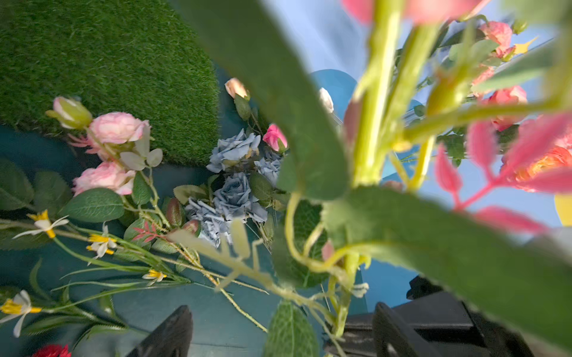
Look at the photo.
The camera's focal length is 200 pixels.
### If you read the photo like a line of English text, does the pink carnation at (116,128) come after or before the middle?
before

### If a crop mistakenly cut the pink rosebud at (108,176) out of the photo, which half was removed, left or right?
left

